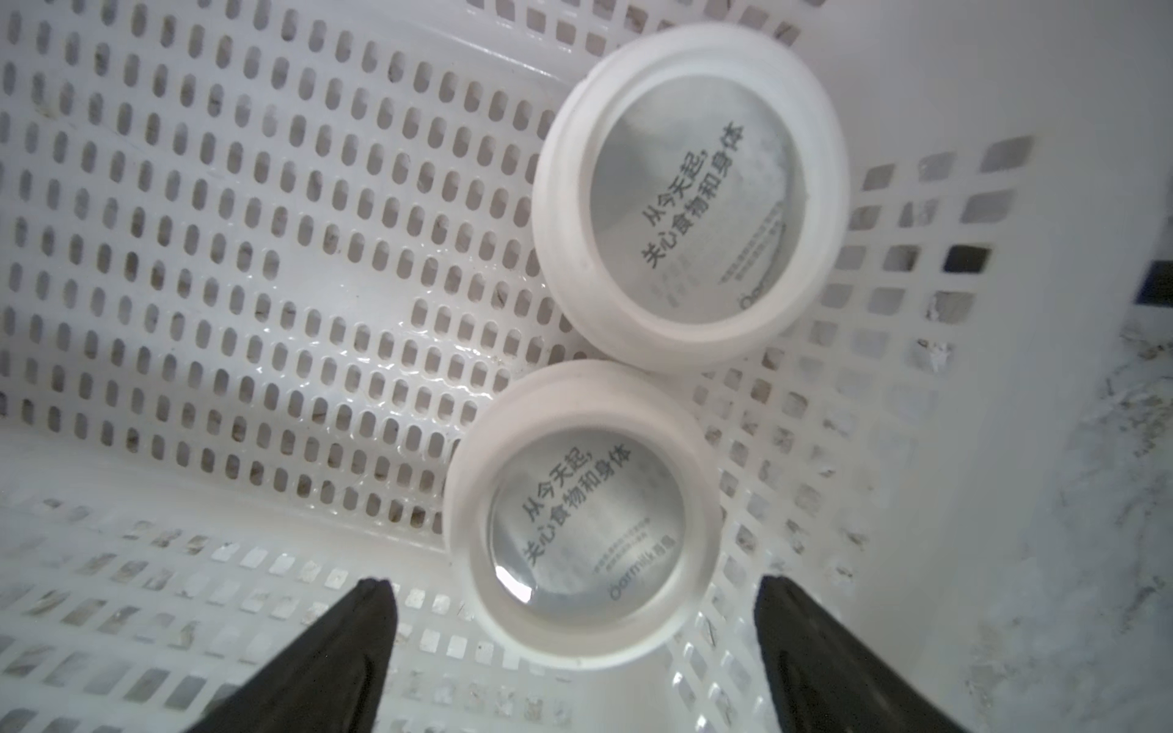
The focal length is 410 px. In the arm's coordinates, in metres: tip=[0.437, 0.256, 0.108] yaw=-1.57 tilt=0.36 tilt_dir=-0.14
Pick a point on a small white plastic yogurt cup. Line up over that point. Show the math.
Small white plastic yogurt cup: at (690, 179)
Where the gripper would land: (579, 597)
Error right in the image ~ 0.023 m
Error up in the image ~ 0.089 m
Image right, in the arm's axes = (cos(yaw), sin(yaw)) = (cos(-1.57), sin(-1.57)) = (0.001, -1.000)
Image up, in the arm's axes = (-sin(yaw), cos(yaw)) = (1.000, 0.001)
Move = error right * image right + error up * image up = 0.023 * (0.001, -1.000) + 0.089 * (1.000, 0.001) = (0.089, -0.023) m
New position = tip + move = (0.437, 0.256) + (0.089, -0.023) = (0.526, 0.233) m
Distance to move = sqrt(0.089**2 + (-0.023)**2) = 0.092 m
Lined up already (within 0.02 m)? 0.092 >= 0.02, so no
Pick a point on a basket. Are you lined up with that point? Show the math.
Basket: at (275, 299)
Where the gripper would land: (579, 597)
Error right in the image ~ -0.114 m
Error up in the image ~ 0.066 m
Image right, in the arm's axes = (cos(yaw), sin(yaw)) = (cos(-1.57), sin(-1.57)) = (0.001, -1.000)
Image up, in the arm's axes = (-sin(yaw), cos(yaw)) = (1.000, 0.001)
Move = error right * image right + error up * image up = -0.114 * (0.001, -1.000) + 0.066 * (1.000, 0.001) = (0.066, 0.114) m
New position = tip + move = (0.437, 0.256) + (0.066, 0.114) = (0.503, 0.370) m
Distance to move = sqrt(0.066**2 + 0.114**2) = 0.132 m
Lined up (within 0.02 m)? 0.132 >= 0.02, so no
